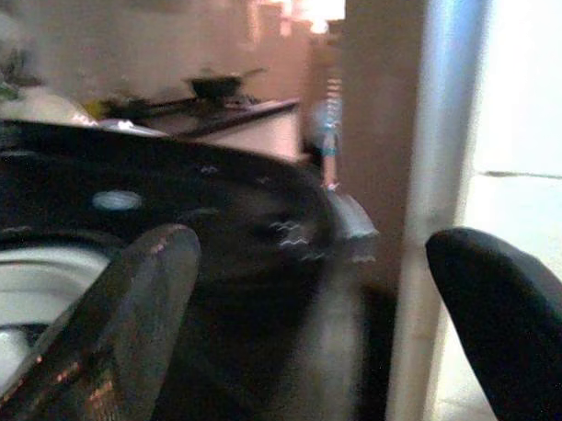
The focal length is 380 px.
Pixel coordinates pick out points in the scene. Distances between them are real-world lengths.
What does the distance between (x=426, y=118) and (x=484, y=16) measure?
3.25 inches

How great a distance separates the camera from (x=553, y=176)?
30.0 cm

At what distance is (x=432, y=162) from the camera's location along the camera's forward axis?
0.33 meters

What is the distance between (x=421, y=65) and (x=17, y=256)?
469 millimetres

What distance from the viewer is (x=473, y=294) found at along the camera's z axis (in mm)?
81

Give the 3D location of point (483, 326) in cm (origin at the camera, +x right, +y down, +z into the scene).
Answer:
(4.2, 2.4, 7.8)

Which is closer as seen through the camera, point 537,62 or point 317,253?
point 317,253

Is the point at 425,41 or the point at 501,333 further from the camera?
the point at 425,41

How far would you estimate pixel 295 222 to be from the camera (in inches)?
10.71

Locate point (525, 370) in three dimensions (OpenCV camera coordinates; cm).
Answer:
(4.3, 2.8, 6.6)

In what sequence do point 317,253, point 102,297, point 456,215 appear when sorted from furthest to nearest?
point 456,215
point 317,253
point 102,297

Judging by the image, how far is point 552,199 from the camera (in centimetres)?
30.7

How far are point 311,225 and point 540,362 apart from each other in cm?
20.3

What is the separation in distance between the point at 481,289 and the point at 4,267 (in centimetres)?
51.9

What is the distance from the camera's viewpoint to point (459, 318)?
0.09 m

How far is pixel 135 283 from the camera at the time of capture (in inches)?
2.69

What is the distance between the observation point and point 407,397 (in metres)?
0.44

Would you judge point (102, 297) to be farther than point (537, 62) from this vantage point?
No

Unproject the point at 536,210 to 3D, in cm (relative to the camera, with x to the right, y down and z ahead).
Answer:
(21.8, 0.0, 31.5)

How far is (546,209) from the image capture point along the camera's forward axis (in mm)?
312

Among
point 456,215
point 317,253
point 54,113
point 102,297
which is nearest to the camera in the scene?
point 102,297

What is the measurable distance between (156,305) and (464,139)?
0.30 m
